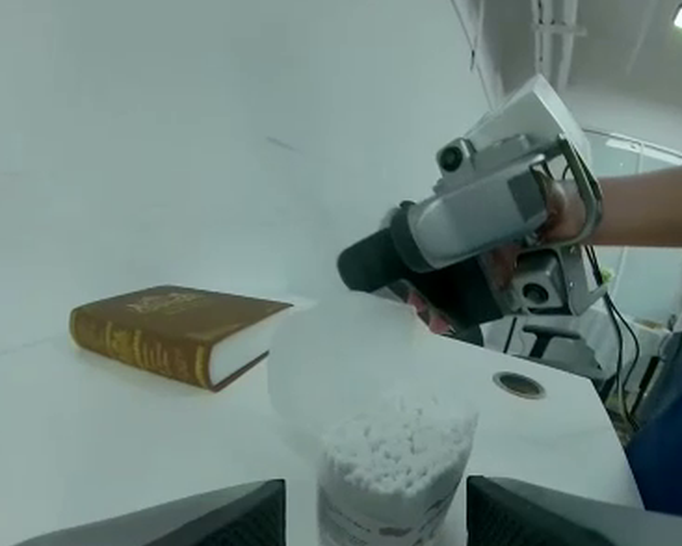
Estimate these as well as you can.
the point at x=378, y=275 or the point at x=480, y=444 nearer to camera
point at x=378, y=275
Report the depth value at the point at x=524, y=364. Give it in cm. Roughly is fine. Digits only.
34
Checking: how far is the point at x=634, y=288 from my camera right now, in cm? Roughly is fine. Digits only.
155
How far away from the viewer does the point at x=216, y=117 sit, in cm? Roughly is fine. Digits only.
46
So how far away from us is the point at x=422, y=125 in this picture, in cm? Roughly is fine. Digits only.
111
